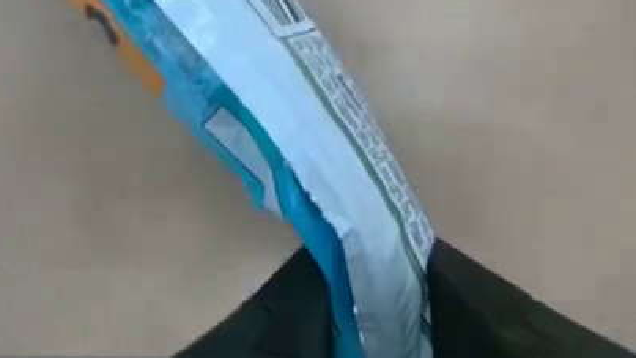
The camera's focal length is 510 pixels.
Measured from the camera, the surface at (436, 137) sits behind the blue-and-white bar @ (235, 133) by 3.5 cm.
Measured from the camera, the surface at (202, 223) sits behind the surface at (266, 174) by 3.4 cm.
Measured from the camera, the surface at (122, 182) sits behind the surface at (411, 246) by 2.6 cm.
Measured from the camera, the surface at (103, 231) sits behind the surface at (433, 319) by 2.8 cm.
